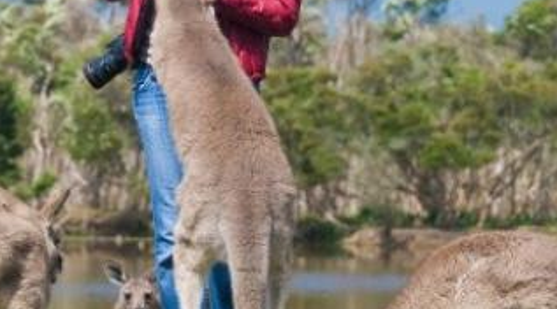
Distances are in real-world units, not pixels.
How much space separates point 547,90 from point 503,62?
7967 mm

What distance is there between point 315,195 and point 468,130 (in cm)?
657

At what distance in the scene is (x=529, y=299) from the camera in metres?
6.97

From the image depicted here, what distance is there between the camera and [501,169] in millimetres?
66654

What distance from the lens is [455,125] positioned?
63237 millimetres

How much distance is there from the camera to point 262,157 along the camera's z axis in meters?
7.57

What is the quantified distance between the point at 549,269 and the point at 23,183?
179 ft

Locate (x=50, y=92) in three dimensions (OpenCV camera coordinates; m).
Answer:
(-9.41, -2.57, 70.72)

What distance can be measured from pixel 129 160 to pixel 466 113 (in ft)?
44.3

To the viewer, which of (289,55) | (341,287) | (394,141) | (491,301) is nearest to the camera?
(491,301)

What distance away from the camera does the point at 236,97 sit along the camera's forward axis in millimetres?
7785

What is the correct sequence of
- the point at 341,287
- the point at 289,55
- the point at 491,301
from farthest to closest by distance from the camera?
the point at 289,55 > the point at 341,287 > the point at 491,301

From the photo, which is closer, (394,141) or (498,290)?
(498,290)

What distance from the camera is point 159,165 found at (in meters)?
8.37

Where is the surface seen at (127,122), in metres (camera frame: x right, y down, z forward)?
(-5.53, -1.19, 62.84)

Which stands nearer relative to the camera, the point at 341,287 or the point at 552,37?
the point at 341,287

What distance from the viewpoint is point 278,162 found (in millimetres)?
7613

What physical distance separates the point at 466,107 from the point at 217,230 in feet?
186

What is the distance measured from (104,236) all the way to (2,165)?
21.9ft

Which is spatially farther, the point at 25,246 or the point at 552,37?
the point at 552,37

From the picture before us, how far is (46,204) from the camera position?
330 inches

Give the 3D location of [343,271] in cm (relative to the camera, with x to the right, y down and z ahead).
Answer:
(168, 301, 4440)

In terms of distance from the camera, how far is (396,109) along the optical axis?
205 ft
